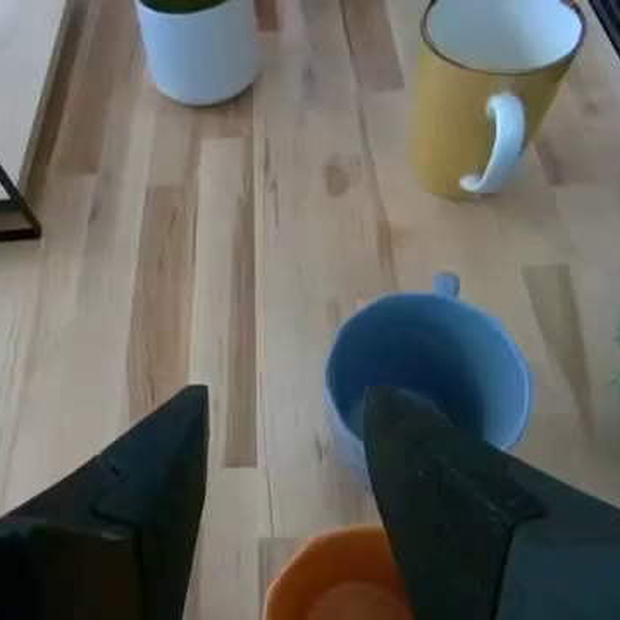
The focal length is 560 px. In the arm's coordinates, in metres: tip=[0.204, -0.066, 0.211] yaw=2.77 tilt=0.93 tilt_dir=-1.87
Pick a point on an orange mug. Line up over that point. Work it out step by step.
Orange mug: at (334, 582)
Spot straight below the gripper: (304, 556)
Gap right in the picture: about 0.015 m
Gap up in the picture: about -0.003 m
Picture right, in the arm's axes = (cos(yaw), sin(yaw)) = (cos(2.77), sin(2.77)) = (-0.932, 0.363)
Picture up, in the arm's axes = (-sin(yaw), cos(yaw)) = (-0.363, -0.932)
Move = gap right * picture right + gap up * picture up = 0.015 * (-0.932, 0.363) + (-0.003) * (-0.363, -0.932) = (-0.013, 0.008) m
New position = tip + move = (0.204, -0.066) + (-0.013, 0.008) = (0.191, -0.058) m
Distance to move = sqrt((-0.013)^2 + 0.008^2) = 0.015 m
Lined up already (within 0.02 m)? 0.015 < 0.02, so yes
